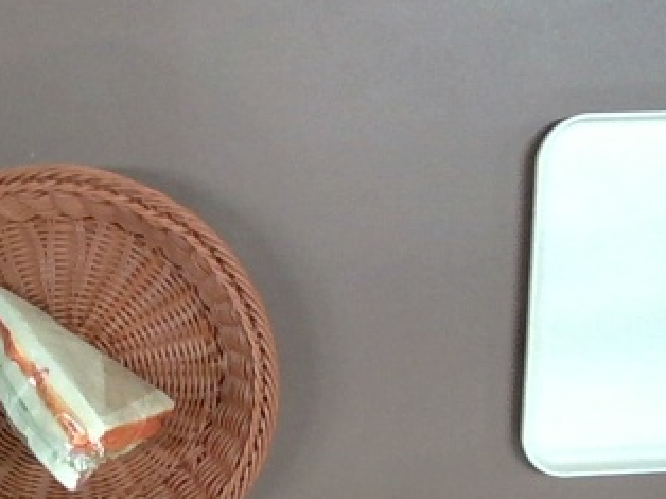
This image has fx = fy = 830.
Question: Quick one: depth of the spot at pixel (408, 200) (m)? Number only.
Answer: 0.589

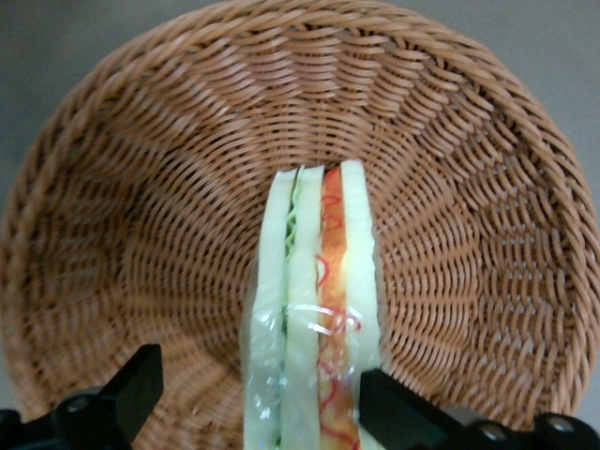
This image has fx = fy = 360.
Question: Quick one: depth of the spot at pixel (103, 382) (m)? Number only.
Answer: 0.202

